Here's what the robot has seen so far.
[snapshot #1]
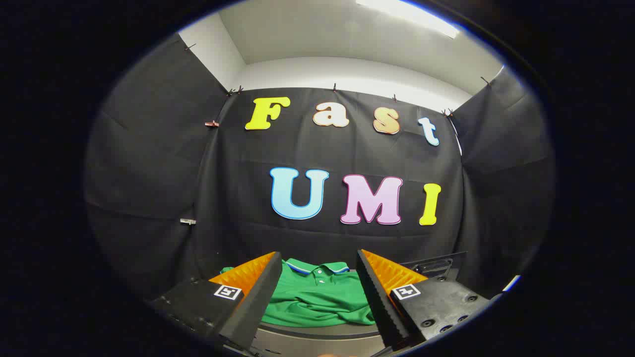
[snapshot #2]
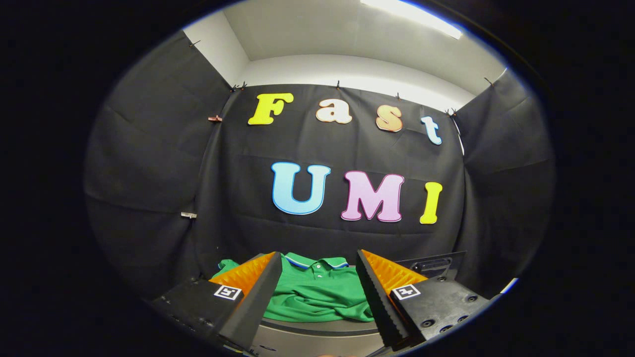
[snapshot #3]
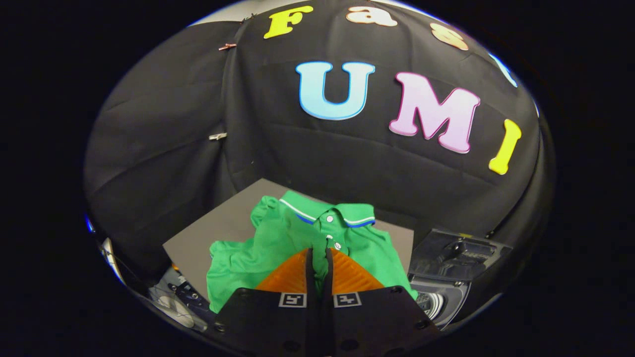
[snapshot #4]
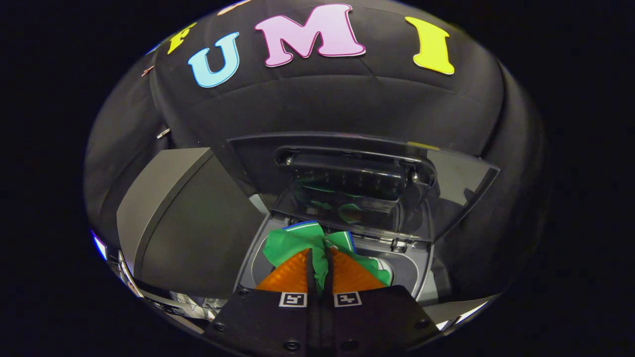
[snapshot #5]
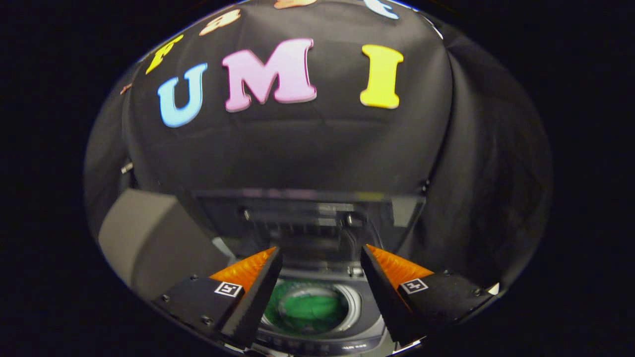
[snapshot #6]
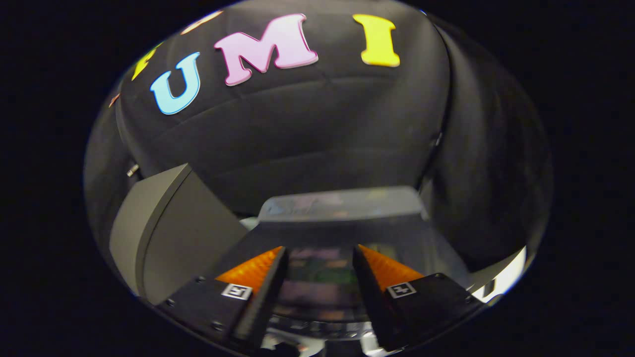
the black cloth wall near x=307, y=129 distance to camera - 48.8 cm
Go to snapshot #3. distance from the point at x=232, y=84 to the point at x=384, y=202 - 122.4 cm
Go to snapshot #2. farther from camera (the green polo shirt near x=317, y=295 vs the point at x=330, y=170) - The point at x=330, y=170
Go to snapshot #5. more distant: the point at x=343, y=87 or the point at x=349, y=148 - The point at x=349, y=148
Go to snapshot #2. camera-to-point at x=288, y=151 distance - 100.3 cm
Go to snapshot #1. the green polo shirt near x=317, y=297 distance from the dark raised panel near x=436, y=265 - 46.0 cm
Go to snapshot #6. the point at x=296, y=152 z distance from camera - 54.5 cm
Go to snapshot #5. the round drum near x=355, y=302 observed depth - 24.9 cm
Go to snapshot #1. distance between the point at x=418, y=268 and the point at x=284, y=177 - 88.2 cm
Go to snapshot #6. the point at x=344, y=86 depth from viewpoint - 39.0 cm
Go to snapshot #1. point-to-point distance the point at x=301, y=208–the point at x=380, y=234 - 50.1 cm
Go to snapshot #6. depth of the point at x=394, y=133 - 47.0 cm
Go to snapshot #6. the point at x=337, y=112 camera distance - 44.6 cm
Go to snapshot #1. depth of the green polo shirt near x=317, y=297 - 25.3 cm
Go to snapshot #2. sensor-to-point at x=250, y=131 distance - 104.8 cm
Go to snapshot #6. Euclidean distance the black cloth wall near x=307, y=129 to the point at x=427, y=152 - 45.6 cm
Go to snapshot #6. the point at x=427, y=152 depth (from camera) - 51.8 cm
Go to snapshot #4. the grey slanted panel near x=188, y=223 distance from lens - 21.9 cm
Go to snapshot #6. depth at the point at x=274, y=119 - 46.4 cm
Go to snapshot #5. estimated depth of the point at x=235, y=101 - 48.8 cm
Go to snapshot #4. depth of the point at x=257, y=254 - 33.4 cm
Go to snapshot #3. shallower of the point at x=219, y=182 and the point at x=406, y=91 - The point at x=406, y=91
